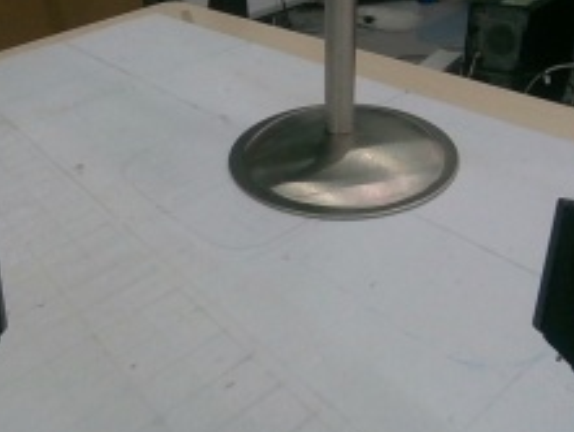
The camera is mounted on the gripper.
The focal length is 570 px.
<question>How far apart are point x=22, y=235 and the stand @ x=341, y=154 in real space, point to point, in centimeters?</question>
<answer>20.3</answer>
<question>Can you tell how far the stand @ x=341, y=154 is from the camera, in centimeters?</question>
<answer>36.3</answer>
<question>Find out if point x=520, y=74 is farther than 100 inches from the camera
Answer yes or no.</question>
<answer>no</answer>
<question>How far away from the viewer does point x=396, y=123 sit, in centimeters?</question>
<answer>39.4</answer>
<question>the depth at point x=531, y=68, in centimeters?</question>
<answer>166.4</answer>
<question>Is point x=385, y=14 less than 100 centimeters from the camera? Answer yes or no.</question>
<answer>no</answer>
